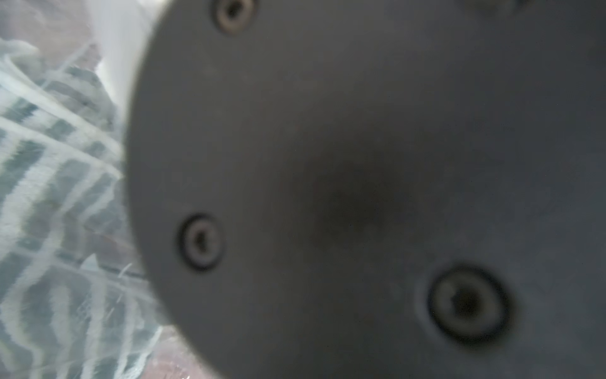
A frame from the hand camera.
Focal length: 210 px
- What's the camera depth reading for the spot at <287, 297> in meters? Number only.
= 0.041
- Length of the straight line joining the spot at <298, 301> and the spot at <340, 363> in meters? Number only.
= 0.012
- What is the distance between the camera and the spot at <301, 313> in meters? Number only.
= 0.040
